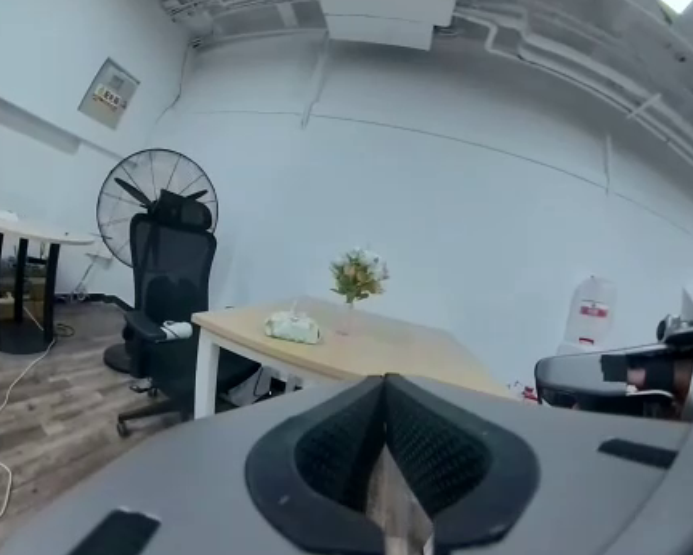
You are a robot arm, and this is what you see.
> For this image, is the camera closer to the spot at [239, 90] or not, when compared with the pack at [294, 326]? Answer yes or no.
No
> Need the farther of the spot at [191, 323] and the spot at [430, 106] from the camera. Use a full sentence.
Of the spot at [191, 323] and the spot at [430, 106], the camera is farther from the spot at [430, 106].
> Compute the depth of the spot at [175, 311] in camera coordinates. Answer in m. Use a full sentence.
From the lens, the spot at [175, 311] is about 1.15 meters away.
